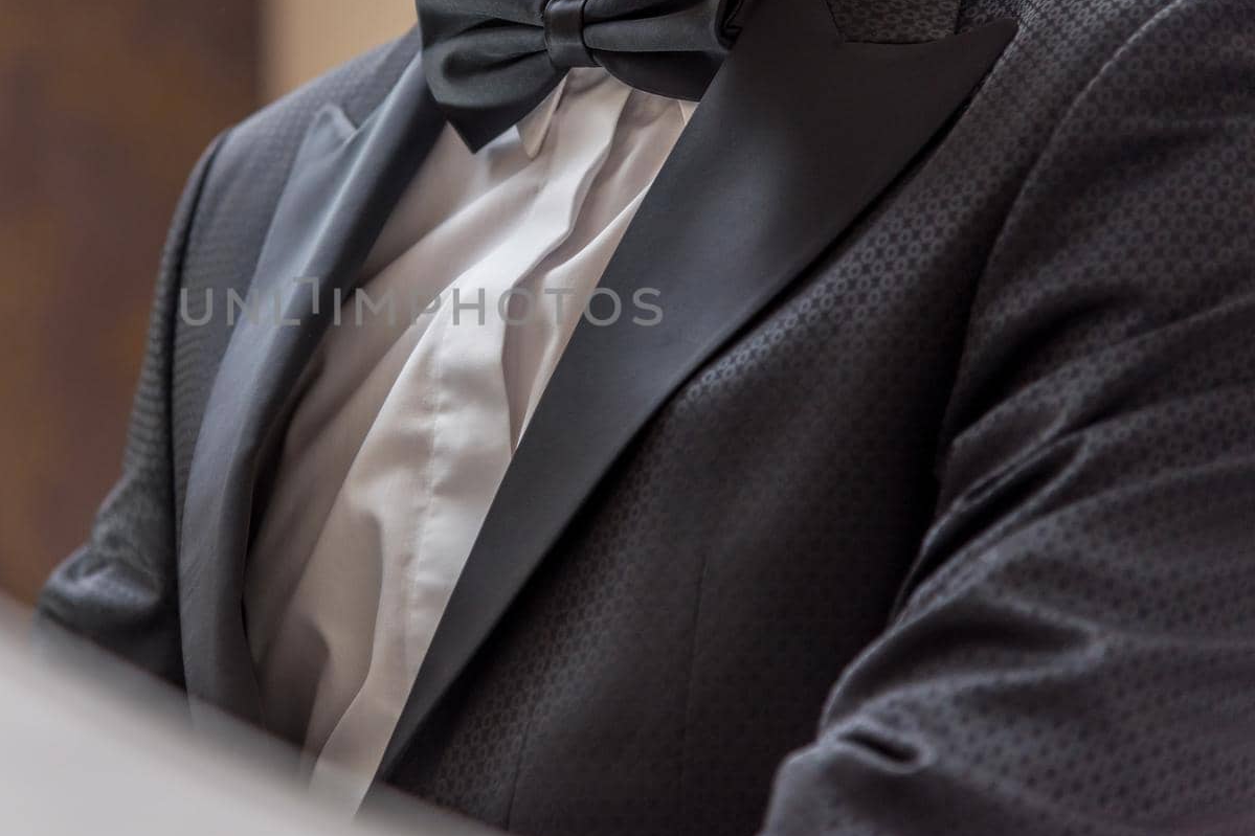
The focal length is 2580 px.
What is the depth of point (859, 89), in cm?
79.6
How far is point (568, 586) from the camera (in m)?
0.791
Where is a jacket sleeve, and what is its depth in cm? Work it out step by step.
Position in the image: (138, 505)
Endpoints: (113, 651), (219, 139)
Span in pixels = sqrt((219 - 113)^2 + (651 - 139)^2) = 523 px
Real span: about 20.7 cm
Distance from the camera = focal length * real span / span in pixels = 2580 * 20.7 / 523 = 102.1 cm
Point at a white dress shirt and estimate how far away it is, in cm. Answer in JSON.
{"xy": [439, 393], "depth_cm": 88.7}
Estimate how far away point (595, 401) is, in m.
0.795
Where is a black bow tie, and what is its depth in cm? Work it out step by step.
Position in the image: (565, 34)
Endpoints: (425, 44), (733, 24)
Span in pixels = sqrt((733 - 425)^2 + (44 - 24)^2) = 309 px
Real span: about 11.0 cm
Distance from the camera = focal length * real span / span in pixels = 2580 * 11.0 / 309 = 91.8 cm
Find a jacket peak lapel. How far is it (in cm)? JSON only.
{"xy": [740, 215], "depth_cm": 80.2}
